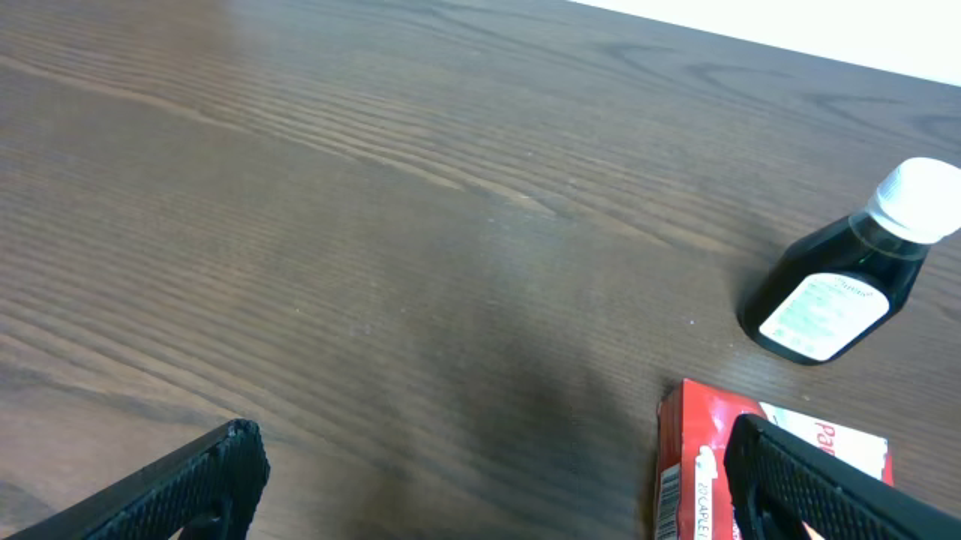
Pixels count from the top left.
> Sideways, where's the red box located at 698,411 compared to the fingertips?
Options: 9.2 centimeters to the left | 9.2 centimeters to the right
9.2 centimeters to the right
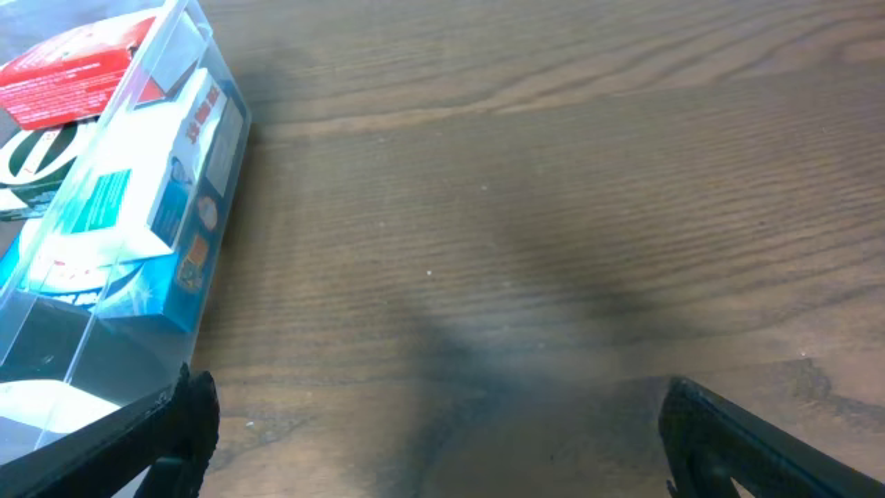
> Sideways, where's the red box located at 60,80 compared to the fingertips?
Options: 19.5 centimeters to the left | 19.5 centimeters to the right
19.5 centimeters to the left
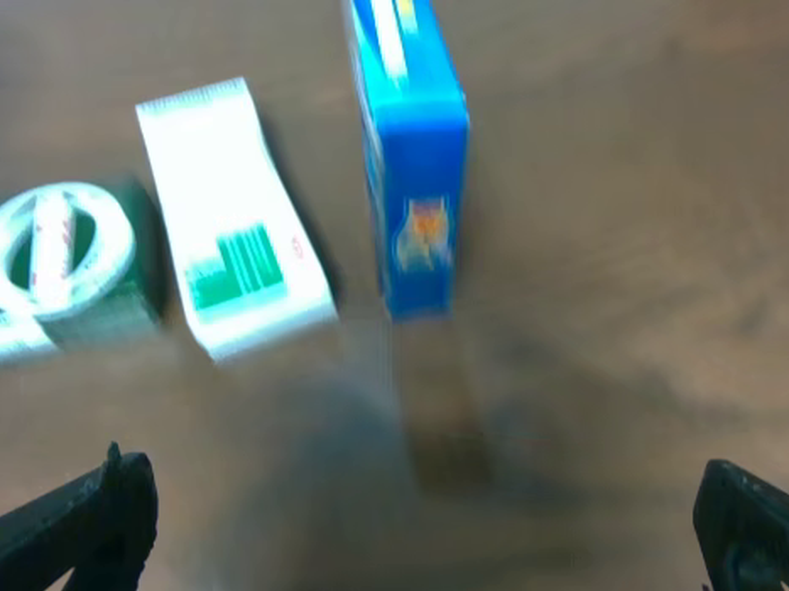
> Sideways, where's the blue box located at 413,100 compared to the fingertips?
0.3 centimeters to the left.
